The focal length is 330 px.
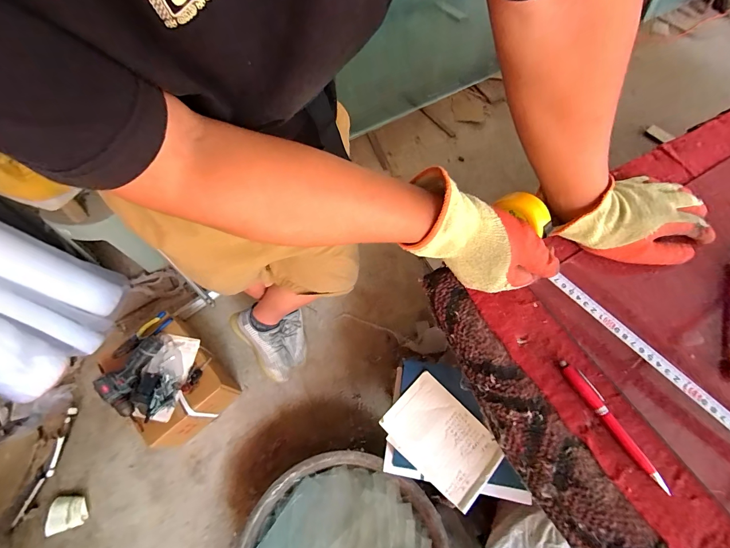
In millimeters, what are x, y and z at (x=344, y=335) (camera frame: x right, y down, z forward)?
(-80, 235, 1239)

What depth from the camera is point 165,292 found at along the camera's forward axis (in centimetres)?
127.6

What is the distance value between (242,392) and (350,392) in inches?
14.95

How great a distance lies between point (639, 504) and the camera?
1.031ft

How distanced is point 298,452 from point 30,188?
1.082m

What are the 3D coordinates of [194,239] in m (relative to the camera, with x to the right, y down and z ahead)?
(-0.281, -0.056, 0.536)

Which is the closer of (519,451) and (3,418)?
(519,451)

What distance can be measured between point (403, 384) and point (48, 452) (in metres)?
1.195

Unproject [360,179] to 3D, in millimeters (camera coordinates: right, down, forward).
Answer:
(-4, -87, 300)

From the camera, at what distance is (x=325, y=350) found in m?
1.217

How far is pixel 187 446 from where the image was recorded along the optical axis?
3.540 ft

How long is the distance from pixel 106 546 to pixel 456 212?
1422mm

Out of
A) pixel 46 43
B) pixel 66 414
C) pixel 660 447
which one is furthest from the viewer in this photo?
pixel 66 414

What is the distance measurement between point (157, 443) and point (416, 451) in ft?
2.423

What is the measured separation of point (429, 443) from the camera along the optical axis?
0.787 meters

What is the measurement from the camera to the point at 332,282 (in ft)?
2.382

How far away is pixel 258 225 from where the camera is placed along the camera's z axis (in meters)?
0.260

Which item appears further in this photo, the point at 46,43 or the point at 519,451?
the point at 519,451

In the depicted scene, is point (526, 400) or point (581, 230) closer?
point (526, 400)

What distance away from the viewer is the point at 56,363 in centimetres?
111.8

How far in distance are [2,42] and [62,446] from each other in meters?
1.346

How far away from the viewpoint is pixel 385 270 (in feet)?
4.408

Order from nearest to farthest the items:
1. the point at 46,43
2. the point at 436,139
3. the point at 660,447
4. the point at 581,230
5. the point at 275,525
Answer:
1. the point at 46,43
2. the point at 660,447
3. the point at 581,230
4. the point at 275,525
5. the point at 436,139
